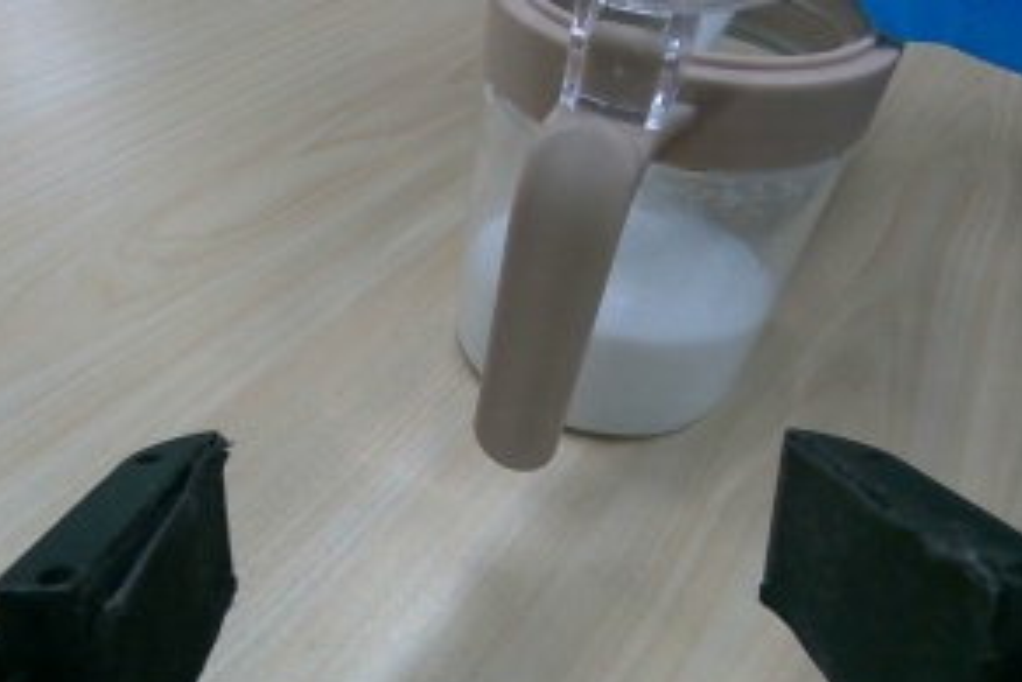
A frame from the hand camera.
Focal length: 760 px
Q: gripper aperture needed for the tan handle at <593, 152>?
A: 1.8 centimetres
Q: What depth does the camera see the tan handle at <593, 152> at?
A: 11.4 centimetres
